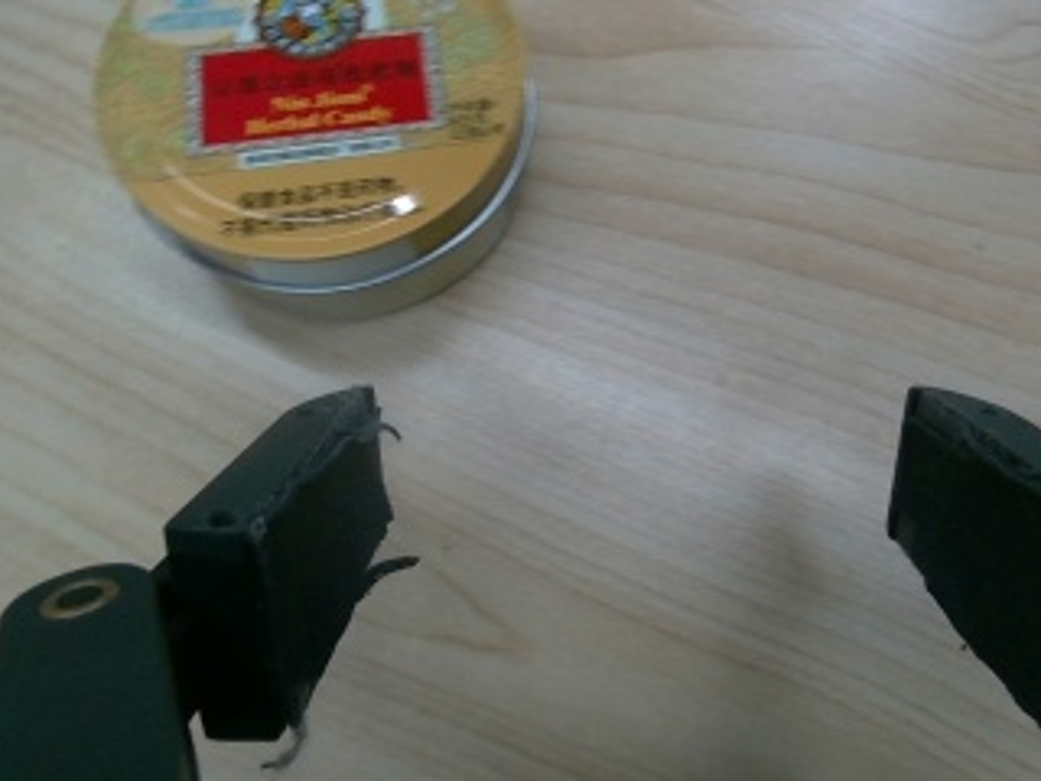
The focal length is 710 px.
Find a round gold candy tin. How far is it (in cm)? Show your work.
Pixel: (317, 125)
Endpoints: (112, 156), (525, 156)
Size in the image = 525 - 112 = 413 px
Actual size ≈ 6.4 cm
Distance from the camera = focal length · actual size / size in the image = 710 · 6.4 / 413 = 11.0 cm
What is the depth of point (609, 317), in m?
0.130
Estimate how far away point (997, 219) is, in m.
0.140
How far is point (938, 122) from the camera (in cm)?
14.6
